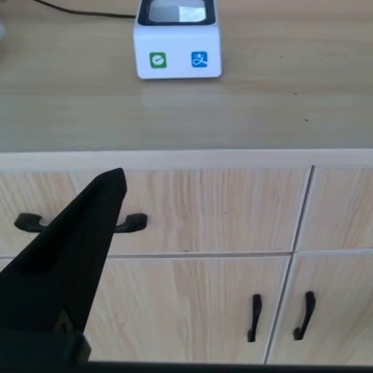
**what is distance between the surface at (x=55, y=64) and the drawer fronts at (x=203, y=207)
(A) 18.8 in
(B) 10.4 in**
B

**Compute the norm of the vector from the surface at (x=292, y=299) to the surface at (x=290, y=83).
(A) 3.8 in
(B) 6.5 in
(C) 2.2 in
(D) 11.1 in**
D

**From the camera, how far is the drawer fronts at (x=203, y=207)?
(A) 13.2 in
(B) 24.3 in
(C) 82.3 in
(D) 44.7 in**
A

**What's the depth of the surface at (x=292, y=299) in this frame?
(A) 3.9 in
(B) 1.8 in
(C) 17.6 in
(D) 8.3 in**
C

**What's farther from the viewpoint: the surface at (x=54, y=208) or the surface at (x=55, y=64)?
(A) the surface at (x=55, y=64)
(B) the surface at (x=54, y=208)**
A

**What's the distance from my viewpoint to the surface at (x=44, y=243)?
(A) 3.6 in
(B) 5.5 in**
A

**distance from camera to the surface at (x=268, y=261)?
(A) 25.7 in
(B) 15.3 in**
B

